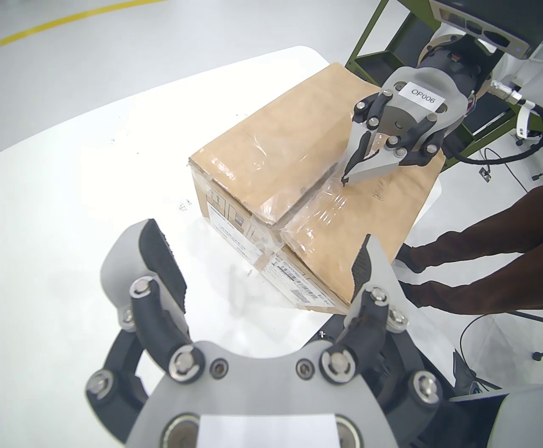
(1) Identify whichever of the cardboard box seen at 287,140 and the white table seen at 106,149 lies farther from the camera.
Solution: white table
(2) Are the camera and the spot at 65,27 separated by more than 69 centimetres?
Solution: Yes
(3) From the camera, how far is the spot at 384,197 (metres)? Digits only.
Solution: 0.246
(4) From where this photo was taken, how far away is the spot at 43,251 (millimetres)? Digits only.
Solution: 297
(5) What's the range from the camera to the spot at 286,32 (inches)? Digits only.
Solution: 71.7
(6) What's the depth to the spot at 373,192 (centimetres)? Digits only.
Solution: 24.4
